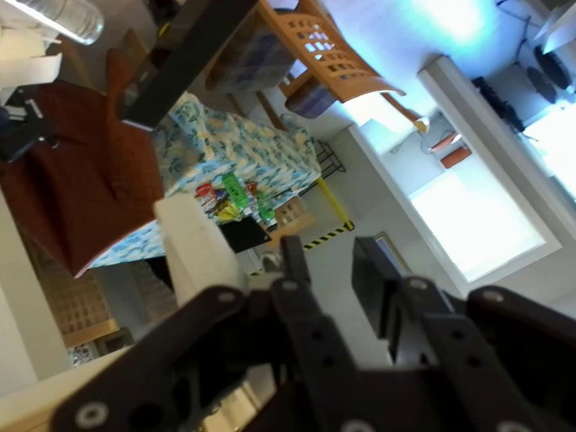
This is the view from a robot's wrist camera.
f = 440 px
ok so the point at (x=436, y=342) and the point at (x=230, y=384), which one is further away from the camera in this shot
point at (x=230, y=384)
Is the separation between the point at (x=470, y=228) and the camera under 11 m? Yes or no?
Yes
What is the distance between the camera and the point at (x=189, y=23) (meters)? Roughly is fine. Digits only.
0.3
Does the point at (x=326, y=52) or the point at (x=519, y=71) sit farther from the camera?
point at (x=519, y=71)
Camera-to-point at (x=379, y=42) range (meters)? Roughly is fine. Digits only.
3.6
